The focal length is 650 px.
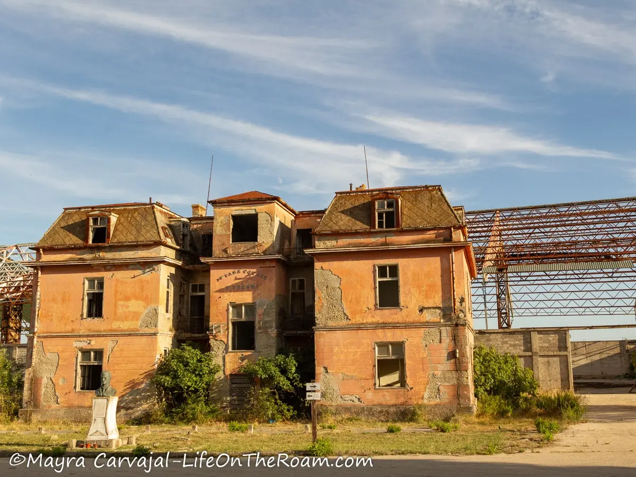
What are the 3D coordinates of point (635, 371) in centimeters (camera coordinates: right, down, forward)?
(2473, 1035, 5050)

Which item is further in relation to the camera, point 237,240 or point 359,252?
point 237,240

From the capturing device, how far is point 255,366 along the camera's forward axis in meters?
23.3

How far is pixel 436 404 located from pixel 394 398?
57.1 inches

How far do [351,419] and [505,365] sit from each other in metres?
7.43

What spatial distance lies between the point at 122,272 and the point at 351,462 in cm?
1509

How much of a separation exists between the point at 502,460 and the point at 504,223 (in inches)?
1137

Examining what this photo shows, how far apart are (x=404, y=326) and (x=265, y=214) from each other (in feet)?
23.0

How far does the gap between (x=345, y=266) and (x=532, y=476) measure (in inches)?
513

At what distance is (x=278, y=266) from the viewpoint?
82.3 ft

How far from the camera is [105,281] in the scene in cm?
2569

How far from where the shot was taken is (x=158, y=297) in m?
25.1

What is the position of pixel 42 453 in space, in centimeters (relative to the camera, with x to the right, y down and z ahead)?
(-658, 513, 1545)

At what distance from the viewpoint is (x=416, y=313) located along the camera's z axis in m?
23.0

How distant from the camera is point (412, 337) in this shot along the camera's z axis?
897 inches

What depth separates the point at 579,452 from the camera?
47.4ft

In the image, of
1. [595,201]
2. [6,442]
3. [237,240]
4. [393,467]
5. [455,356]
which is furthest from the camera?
[595,201]

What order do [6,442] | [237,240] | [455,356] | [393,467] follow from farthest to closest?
[237,240] → [455,356] → [6,442] → [393,467]

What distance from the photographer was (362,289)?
23.6 metres

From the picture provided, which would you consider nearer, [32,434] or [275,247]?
[32,434]

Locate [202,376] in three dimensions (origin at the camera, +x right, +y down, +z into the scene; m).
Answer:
(-4.29, 5.12, 24.00)

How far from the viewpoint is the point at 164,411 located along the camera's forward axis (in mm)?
23984

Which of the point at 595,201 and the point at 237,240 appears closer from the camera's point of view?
the point at 237,240
